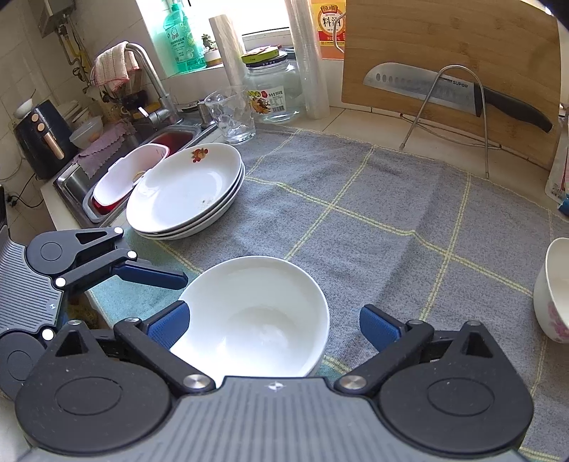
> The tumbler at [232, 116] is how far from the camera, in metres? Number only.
0.415
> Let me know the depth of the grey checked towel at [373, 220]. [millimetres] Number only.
289
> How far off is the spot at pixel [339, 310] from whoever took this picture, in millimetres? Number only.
233
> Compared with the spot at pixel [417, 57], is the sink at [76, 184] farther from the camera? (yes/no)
Yes.
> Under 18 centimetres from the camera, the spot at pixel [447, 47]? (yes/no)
No.
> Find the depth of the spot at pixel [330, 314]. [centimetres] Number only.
23.4
